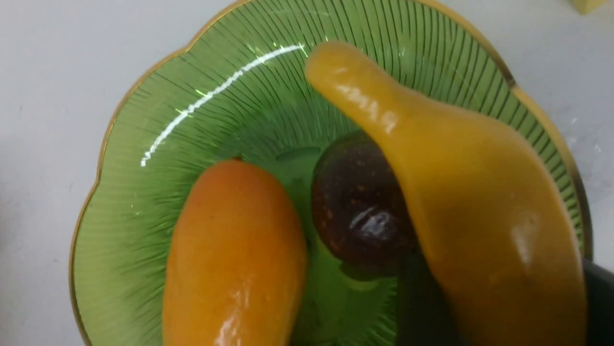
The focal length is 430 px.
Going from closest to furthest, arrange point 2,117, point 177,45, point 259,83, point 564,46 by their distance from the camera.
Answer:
point 564,46, point 259,83, point 177,45, point 2,117

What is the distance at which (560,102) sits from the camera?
20.2 centimetres

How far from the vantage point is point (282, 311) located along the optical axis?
0.573ft

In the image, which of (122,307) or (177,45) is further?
(177,45)

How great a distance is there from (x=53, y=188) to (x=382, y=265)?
28.7 centimetres

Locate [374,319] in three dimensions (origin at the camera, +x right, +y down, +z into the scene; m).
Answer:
(0.028, 0.068, 0.213)

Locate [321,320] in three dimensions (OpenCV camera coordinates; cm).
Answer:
(0.3, 7.2, 22.5)

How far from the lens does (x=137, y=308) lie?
9.92 inches

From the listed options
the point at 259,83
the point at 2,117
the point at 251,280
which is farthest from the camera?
the point at 2,117

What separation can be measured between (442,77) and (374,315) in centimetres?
11.7

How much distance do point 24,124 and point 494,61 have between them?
377 millimetres

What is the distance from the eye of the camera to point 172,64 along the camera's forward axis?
0.813 ft

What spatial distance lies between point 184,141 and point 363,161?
131 mm

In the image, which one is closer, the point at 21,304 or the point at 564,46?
the point at 564,46

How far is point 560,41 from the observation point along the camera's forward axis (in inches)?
8.13

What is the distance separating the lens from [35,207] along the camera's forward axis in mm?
347

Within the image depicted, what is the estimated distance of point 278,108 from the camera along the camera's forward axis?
0.823ft

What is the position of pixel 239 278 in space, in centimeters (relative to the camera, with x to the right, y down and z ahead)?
(-3.0, 3.8, 17.0)

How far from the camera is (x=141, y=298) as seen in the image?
255 mm

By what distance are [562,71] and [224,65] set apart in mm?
170

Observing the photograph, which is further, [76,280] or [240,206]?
[76,280]

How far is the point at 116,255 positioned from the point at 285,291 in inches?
5.20

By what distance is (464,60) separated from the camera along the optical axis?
0.603ft
